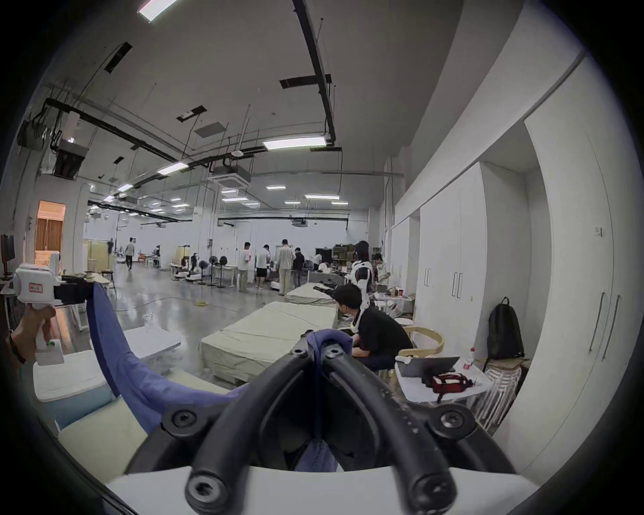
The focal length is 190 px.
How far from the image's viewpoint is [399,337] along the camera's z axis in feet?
4.55

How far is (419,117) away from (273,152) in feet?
16.39

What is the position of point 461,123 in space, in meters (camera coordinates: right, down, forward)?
(1.562, -1.514, 1.398)

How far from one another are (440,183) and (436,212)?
1.306 ft

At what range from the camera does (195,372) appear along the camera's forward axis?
1553mm

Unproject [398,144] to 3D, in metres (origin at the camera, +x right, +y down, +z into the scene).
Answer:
(2.506, -3.775, 5.259)

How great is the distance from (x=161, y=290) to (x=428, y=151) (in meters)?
8.45

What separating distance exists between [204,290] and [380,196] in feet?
24.95

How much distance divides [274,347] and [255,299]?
3755mm

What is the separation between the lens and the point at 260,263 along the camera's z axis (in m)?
6.37

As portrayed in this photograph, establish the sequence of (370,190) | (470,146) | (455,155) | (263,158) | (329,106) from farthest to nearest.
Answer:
(370,190)
(263,158)
(329,106)
(455,155)
(470,146)

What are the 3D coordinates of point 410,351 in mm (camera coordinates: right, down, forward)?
(635, 680, 1177)

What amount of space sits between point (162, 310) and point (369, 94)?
22.207 feet

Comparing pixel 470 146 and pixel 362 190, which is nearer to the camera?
pixel 470 146

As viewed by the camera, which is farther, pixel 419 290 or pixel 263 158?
pixel 263 158

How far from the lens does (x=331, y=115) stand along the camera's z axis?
260.5 centimetres

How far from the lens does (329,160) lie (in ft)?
21.43

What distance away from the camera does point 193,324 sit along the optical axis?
2.76 metres

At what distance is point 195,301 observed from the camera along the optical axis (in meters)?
4.12

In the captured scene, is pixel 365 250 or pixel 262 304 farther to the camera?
pixel 262 304

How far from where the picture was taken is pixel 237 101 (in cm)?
354.5

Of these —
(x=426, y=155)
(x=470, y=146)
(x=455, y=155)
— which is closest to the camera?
(x=470, y=146)

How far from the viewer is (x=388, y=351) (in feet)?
4.43
